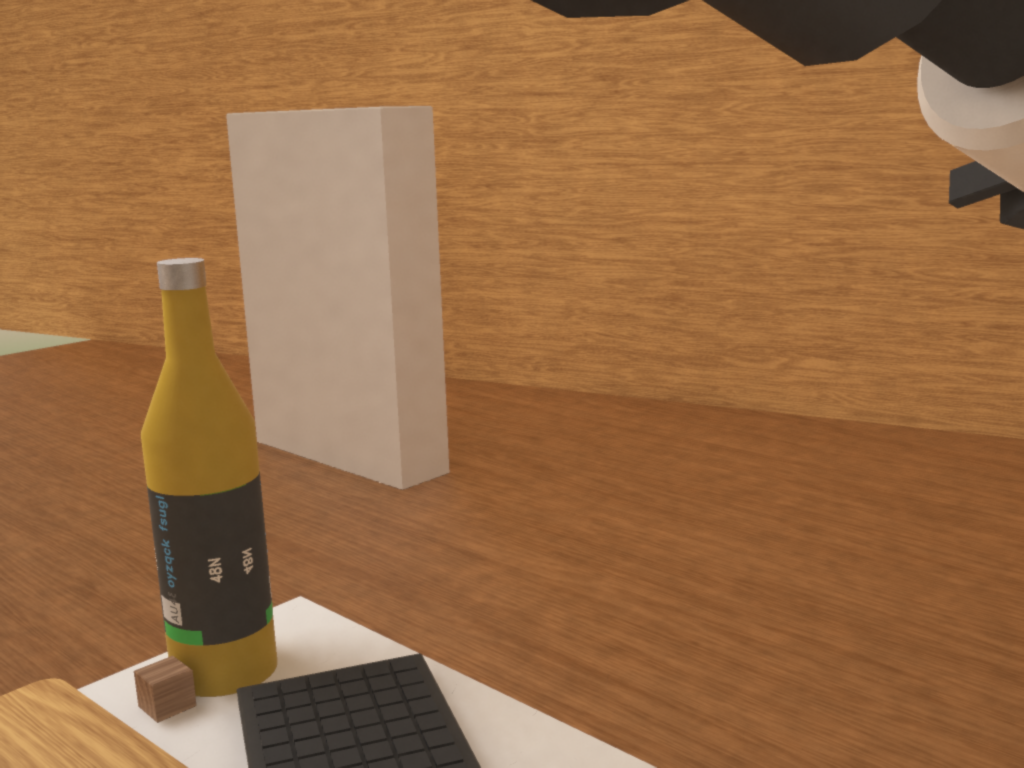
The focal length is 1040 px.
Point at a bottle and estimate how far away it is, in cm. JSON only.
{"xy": [206, 501], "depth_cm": 69.1}
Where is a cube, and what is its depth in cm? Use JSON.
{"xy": [165, 688], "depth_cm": 69.4}
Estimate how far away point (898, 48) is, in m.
3.112
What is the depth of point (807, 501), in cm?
274.2
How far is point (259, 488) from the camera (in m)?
0.727
